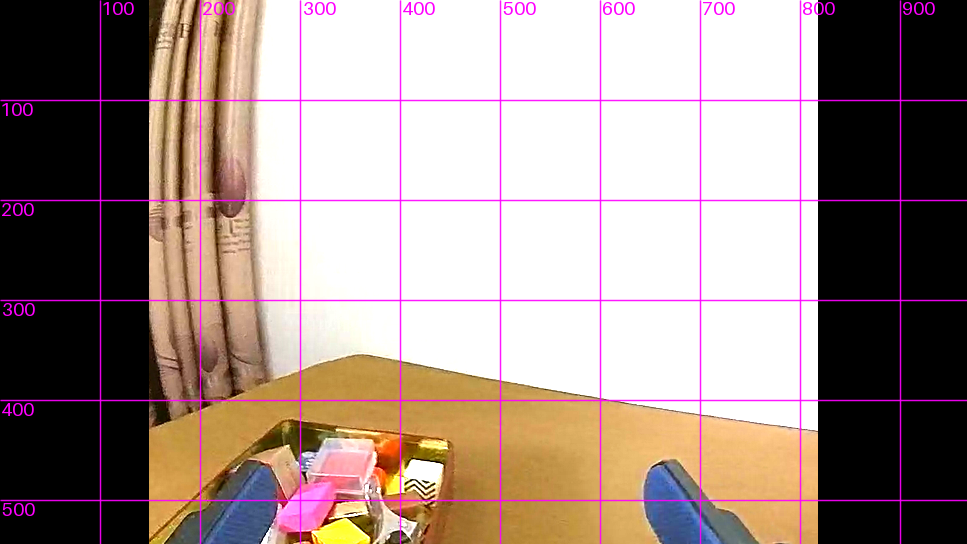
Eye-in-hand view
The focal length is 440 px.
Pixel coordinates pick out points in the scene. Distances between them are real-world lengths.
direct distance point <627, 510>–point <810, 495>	12 inches
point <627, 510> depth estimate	17 inches
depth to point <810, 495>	17 inches
